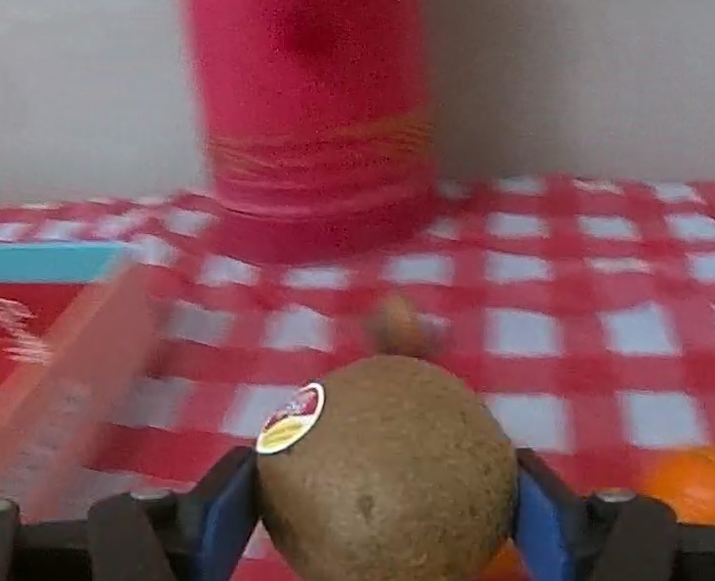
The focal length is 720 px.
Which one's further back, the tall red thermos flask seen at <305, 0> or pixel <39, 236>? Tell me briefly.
Pixel <39, 236> is the farther one.

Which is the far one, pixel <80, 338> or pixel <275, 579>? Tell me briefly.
It would be pixel <80, 338>.

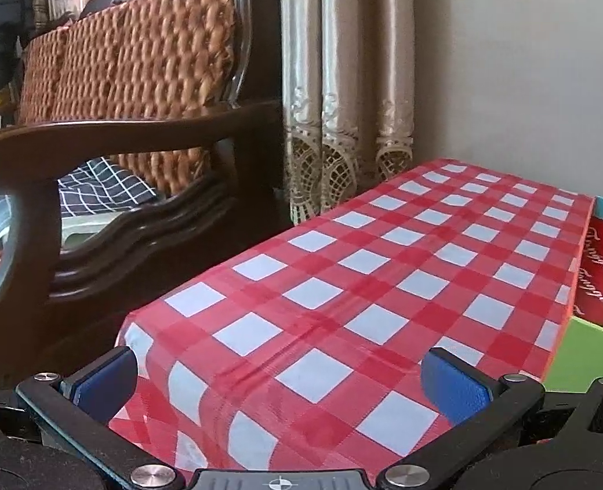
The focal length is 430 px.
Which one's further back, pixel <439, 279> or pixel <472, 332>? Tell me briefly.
Pixel <439, 279> is the farther one.

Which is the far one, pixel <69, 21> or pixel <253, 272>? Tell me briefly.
It would be pixel <69, 21>.

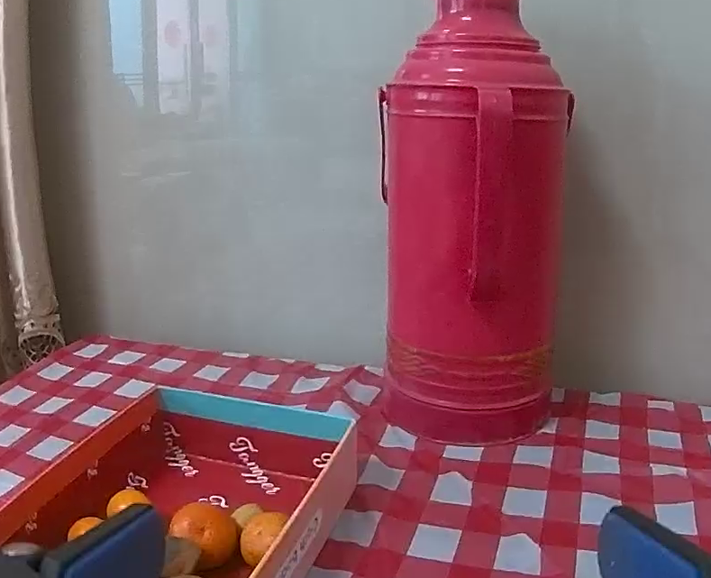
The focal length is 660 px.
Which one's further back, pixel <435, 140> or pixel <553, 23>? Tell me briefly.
Pixel <553, 23> is the farther one.

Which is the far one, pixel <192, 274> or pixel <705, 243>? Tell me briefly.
It would be pixel <192, 274>.

